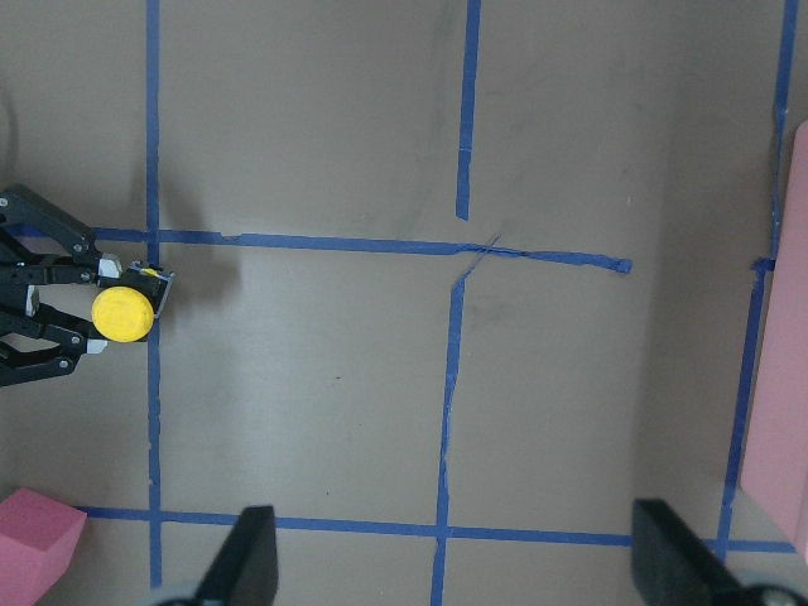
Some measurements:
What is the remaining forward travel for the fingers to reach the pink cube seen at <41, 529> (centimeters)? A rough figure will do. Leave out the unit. 28
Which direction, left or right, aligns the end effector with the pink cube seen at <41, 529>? left
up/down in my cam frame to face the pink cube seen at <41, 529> down
